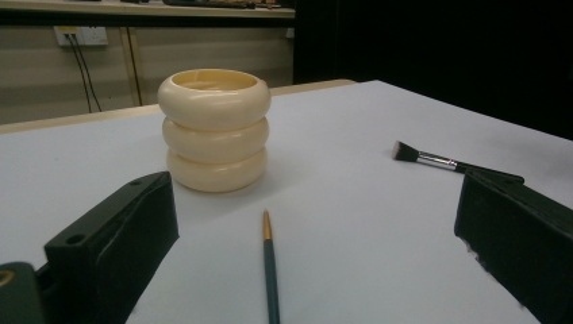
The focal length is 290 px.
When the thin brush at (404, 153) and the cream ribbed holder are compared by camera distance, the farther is the thin brush.
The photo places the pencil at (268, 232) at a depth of 23.4cm.
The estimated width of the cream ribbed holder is 9.6cm.
